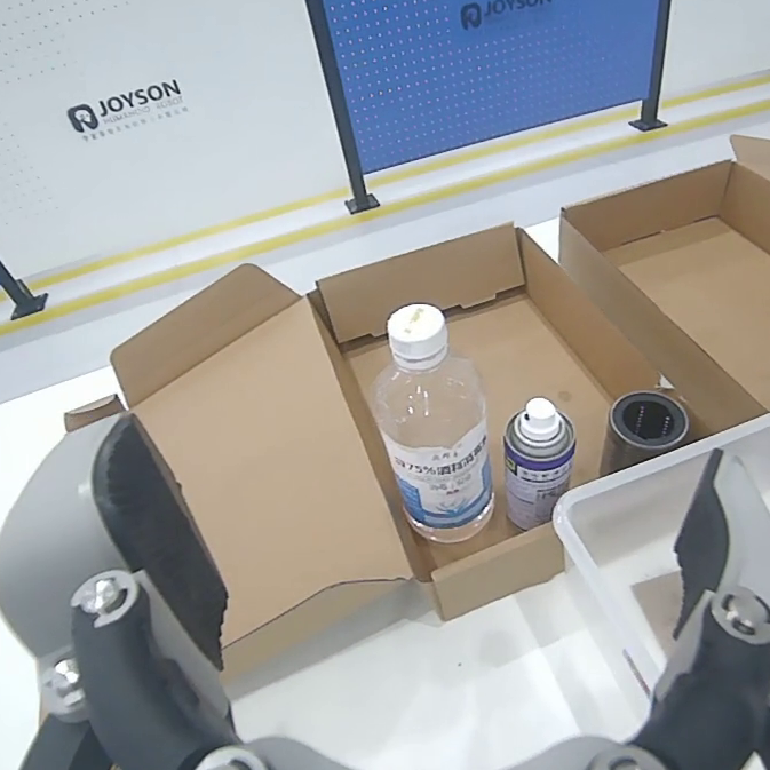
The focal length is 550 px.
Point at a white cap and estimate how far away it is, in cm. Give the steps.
Location: (418, 330)
Edge pixels: (417, 304), (417, 365)
Size in pixels = 365 − 304 = 61 px
Real size ≈ 3.1 cm
Distance = focal length × real size ÷ size in pixels = 550 × 3.1 ÷ 61 = 28.0 cm
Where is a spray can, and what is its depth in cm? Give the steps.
Location: (539, 435)
Edge pixels: (505, 463), (572, 463)
Size in pixels = 572 − 505 = 67 px
Real size ≈ 4.1 cm
Distance = focal length × real size ÷ size in pixels = 550 × 4.1 ÷ 67 = 33.7 cm
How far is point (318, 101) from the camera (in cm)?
212.7
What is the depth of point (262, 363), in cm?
47.7
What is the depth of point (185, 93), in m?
1.962
